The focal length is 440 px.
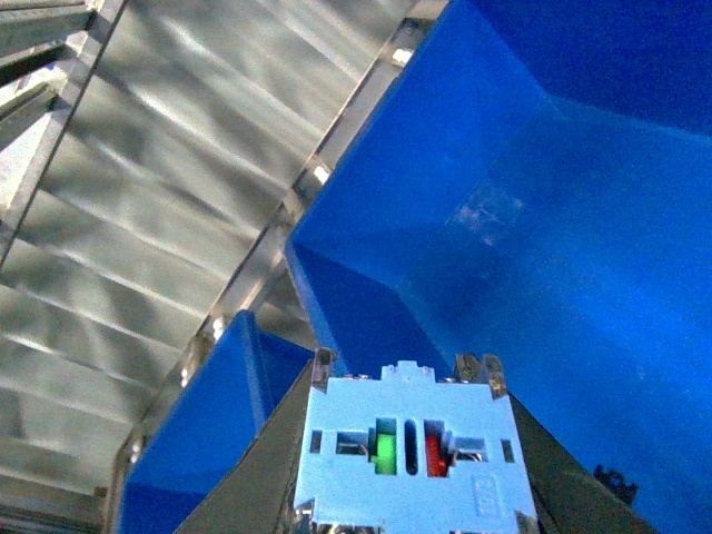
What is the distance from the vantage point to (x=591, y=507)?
61mm

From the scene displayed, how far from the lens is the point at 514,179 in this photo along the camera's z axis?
52.0 cm

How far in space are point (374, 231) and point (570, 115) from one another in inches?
10.19

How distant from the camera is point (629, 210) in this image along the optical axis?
40.4 centimetres

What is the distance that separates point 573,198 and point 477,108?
153 millimetres

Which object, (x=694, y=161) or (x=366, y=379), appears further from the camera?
(x=694, y=161)

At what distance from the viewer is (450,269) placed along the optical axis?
0.55 metres

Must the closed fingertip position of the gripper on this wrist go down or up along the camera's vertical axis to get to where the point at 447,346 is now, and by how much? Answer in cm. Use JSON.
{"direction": "down", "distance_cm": 6.1}

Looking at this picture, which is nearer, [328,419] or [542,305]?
[328,419]

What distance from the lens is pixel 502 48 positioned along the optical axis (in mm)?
491

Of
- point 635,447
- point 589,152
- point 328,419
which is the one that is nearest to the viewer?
point 328,419

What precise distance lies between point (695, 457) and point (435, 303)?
0.30 m

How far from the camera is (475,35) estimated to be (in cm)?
47.7

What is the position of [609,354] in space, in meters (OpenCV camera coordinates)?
(0.210, 0.068, 0.366)

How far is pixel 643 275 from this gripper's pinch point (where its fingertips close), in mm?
359

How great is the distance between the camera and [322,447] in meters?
0.07

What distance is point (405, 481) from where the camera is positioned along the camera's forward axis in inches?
2.58

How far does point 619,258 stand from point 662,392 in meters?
0.12

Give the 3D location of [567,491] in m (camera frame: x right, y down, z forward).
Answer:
(0.031, 0.032, 0.064)

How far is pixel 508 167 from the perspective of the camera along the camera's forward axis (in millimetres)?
535

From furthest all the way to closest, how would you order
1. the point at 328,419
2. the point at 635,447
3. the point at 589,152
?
the point at 589,152
the point at 635,447
the point at 328,419

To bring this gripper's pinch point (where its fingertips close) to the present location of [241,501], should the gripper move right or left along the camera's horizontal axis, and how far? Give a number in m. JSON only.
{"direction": "left", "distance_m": 0.023}

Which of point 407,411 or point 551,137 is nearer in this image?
point 407,411

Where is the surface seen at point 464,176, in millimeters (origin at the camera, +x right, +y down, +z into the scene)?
(134, -119, 550)

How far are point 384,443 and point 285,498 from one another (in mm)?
18

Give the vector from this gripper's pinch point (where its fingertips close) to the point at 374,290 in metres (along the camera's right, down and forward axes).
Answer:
(0.013, 0.000, 0.439)

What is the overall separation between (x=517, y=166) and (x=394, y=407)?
1.667 feet
